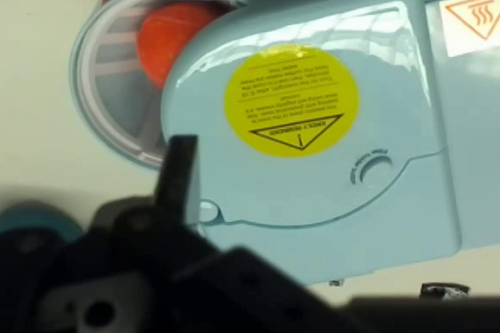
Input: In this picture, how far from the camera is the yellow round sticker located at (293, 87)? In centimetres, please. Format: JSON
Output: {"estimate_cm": 30.3}
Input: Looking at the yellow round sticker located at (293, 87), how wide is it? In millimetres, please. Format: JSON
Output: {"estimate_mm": 64}
